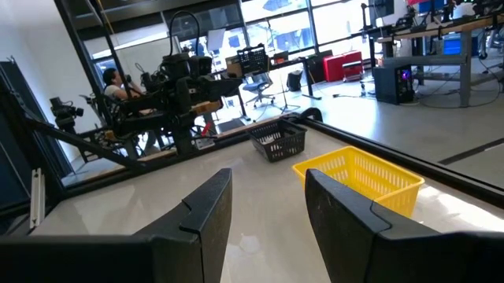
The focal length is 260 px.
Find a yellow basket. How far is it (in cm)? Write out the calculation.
Position in the image: (375, 178)
Edges: (305, 161), (417, 192)
Size in pixels = sqrt((417 - 305)^2 + (192 - 161)^2) = 116 px
Actual size: about 17.0 cm
Distance = focal length * actual size / size in pixels = 260 * 17.0 / 116 = 38.1 cm
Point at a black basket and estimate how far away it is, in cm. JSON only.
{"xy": [279, 130], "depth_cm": 76.8}
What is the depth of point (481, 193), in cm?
33.8
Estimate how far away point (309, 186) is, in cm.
10.1
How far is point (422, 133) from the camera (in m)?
2.276
